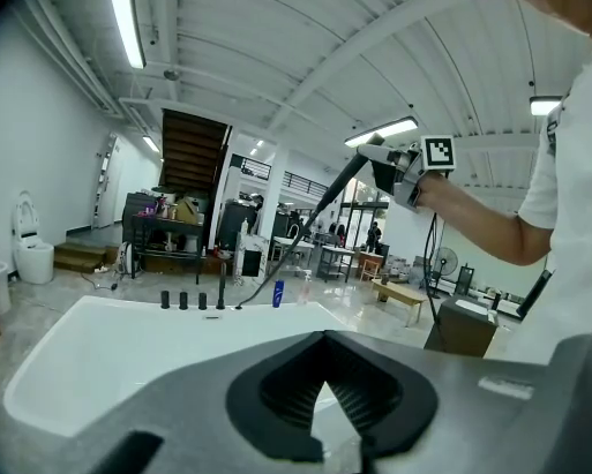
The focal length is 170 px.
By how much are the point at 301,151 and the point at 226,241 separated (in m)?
2.318

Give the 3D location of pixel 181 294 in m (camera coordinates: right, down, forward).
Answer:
(-0.614, 0.296, 0.830)

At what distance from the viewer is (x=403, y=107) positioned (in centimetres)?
172.8

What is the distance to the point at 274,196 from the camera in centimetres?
329.9

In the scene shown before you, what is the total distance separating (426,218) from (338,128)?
447.8cm

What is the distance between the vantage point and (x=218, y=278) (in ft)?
9.341

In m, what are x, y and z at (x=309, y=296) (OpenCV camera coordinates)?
(0.225, 1.026, 2.862)

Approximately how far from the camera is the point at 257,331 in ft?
2.690

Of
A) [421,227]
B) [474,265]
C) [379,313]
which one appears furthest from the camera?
[421,227]

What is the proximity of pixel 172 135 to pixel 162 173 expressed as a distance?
126.4cm

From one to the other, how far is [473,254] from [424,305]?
287.8cm

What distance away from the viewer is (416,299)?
2127 millimetres

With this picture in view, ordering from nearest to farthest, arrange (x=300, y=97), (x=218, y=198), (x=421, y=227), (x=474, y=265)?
1. (x=300, y=97)
2. (x=218, y=198)
3. (x=474, y=265)
4. (x=421, y=227)

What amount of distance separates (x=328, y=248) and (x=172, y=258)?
3.049 meters

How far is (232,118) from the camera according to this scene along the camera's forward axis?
8.831ft

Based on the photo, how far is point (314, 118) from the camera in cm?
244.6

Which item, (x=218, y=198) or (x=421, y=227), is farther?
(x=421, y=227)

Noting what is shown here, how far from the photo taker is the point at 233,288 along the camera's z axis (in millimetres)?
2570

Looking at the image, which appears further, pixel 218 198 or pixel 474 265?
pixel 474 265

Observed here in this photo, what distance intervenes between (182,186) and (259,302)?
12.593 feet

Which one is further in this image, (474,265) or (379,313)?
(474,265)

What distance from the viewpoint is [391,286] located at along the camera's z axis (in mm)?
2635

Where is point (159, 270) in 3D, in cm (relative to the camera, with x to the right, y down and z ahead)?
(-223.1, 51.0, 249.0)
